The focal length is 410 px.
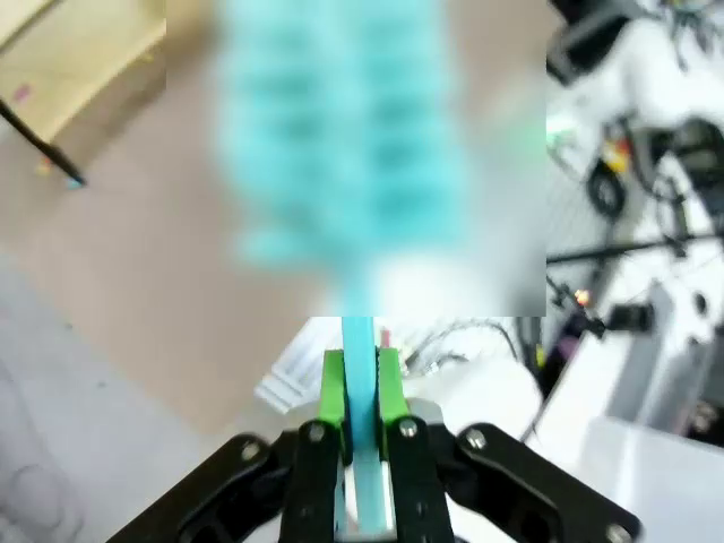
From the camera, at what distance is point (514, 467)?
0.288ft

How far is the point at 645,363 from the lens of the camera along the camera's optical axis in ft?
3.048

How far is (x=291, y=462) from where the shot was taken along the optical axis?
0.318 feet

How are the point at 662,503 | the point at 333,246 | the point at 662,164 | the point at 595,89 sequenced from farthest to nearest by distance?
the point at 662,164, the point at 595,89, the point at 662,503, the point at 333,246

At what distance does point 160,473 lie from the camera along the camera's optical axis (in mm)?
1248

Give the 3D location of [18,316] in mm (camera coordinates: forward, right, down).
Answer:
(1087, -1273, 103)

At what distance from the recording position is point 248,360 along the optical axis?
57.7cm

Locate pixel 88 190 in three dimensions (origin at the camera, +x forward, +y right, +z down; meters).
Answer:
(0.500, -0.422, -0.145)

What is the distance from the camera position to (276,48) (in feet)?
0.301

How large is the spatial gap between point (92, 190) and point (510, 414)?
648 millimetres

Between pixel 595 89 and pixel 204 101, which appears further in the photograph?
pixel 595 89

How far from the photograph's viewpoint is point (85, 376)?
1.185 m

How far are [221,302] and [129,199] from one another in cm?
21.0

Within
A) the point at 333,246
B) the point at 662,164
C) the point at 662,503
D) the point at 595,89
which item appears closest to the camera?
the point at 333,246

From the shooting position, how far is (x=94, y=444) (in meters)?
1.173

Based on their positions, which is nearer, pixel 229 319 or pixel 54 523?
pixel 229 319

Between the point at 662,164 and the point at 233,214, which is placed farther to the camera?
the point at 662,164

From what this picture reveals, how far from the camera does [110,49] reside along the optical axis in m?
0.394

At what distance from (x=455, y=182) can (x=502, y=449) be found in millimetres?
70

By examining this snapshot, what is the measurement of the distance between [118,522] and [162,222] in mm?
1354

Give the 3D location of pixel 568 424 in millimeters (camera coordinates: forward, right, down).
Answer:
(809, 442, 306)

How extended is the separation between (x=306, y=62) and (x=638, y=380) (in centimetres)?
114.1

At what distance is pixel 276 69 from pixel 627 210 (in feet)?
3.872
